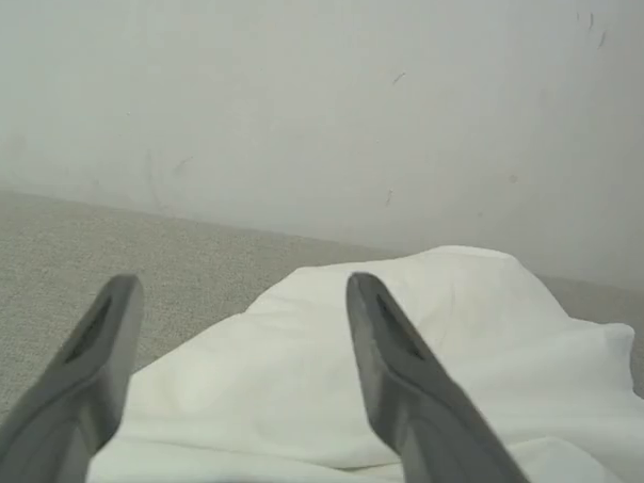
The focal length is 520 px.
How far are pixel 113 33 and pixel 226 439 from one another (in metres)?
0.40

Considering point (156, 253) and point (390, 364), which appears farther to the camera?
point (156, 253)

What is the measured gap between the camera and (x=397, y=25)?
0.49m

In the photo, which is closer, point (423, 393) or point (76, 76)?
point (423, 393)

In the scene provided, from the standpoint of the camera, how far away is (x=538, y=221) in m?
0.63

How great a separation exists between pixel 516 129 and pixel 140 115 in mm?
387

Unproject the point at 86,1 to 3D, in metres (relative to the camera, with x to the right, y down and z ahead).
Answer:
(-0.216, -0.221, 0.452)

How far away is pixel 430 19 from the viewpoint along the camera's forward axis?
49.0cm

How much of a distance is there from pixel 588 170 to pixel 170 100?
45.0 cm

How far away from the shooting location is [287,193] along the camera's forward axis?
57.8cm

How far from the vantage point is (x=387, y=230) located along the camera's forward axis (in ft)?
2.02

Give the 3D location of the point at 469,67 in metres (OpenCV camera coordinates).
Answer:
(0.142, -0.169, 0.520)

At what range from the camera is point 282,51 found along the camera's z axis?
49.4 centimetres

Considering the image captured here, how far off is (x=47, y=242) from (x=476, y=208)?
0.45 m

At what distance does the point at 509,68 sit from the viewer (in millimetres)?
523

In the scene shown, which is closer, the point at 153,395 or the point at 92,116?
the point at 153,395

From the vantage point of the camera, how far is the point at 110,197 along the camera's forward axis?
0.56 m
